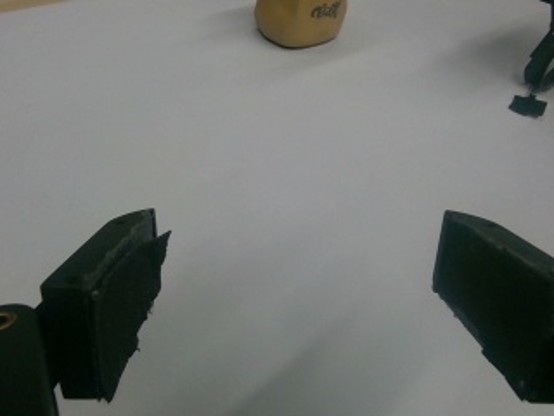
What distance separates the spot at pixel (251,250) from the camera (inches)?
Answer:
7.9 inches
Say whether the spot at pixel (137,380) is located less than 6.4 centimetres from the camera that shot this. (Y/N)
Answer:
N
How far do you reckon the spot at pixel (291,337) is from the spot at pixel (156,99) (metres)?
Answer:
0.195 metres
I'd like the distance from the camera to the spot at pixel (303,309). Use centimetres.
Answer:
18.2 centimetres
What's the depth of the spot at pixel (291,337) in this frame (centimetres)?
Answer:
17.3 centimetres
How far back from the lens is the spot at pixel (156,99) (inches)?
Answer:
10.7 inches
